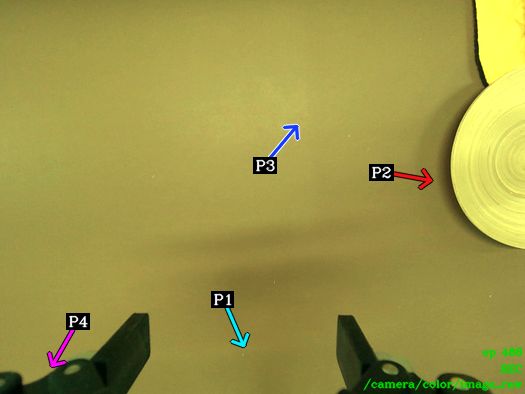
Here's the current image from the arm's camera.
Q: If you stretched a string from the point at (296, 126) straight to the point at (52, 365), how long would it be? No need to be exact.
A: around 626 mm
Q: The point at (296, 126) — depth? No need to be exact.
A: around 534 mm
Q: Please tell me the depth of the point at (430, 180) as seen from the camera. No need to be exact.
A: around 544 mm
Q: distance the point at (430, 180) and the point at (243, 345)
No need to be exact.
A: around 442 mm
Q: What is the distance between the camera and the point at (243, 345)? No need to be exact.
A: around 581 mm
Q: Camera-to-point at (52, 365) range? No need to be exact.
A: around 589 mm
